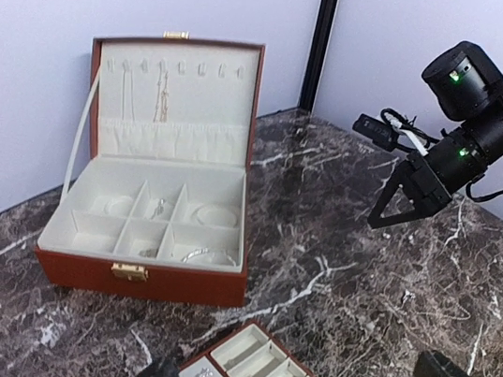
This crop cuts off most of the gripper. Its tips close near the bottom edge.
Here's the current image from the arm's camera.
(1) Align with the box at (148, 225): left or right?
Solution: Left
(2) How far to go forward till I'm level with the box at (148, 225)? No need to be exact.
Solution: 251 millimetres
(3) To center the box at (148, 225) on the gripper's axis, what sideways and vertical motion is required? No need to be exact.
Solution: 174 millimetres left / 81 millimetres down
